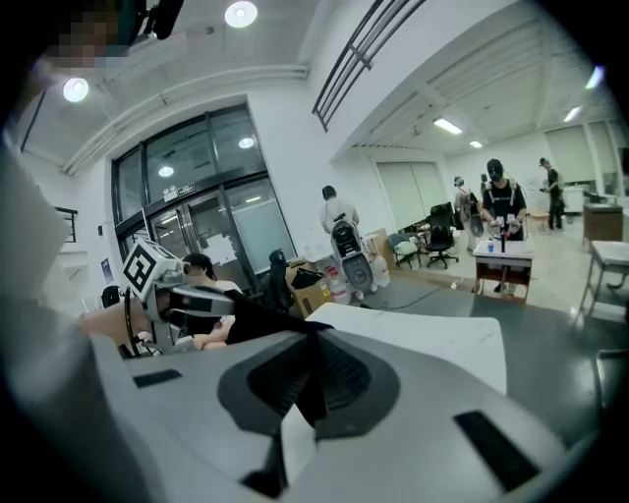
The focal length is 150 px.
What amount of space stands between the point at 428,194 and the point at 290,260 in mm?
4837

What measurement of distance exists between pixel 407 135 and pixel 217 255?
15.750 feet

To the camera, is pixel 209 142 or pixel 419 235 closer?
pixel 209 142

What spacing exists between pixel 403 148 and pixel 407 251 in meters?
3.174

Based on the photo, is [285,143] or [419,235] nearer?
[285,143]

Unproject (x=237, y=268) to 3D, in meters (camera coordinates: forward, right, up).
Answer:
(2.535, -1.478, -0.285)

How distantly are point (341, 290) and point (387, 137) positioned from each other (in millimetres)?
3366

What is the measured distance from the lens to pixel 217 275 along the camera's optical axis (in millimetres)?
2414

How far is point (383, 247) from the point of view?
306.2 centimetres

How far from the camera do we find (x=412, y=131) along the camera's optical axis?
2396 millimetres

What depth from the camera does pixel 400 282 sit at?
80.57 inches

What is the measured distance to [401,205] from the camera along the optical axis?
3593 mm

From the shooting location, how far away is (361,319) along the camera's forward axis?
0.533 metres

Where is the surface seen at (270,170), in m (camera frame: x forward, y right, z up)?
(2.407, -0.842, 1.494)

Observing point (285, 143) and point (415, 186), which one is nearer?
point (285, 143)

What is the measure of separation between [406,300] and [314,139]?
3229 mm

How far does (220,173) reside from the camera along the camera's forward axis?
2.273 metres

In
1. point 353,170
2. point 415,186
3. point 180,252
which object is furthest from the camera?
point 415,186

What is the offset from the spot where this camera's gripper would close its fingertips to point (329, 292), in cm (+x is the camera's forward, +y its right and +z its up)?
(191.9, 17.7, -49.2)

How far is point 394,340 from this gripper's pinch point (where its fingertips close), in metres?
0.420

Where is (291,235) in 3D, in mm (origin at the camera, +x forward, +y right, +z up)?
(2662, -475, 327)

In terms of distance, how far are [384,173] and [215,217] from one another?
399.7cm

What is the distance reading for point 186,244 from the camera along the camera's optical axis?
7.115 feet

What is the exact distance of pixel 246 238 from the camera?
258.3 centimetres

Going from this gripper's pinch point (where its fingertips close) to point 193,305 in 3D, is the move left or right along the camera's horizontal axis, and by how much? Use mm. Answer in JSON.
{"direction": "left", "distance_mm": 157}

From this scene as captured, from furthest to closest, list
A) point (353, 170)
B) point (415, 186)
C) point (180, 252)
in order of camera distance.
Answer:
1. point (415, 186)
2. point (353, 170)
3. point (180, 252)

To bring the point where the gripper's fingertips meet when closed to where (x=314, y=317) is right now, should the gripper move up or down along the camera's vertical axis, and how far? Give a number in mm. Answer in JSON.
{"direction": "down", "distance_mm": 244}
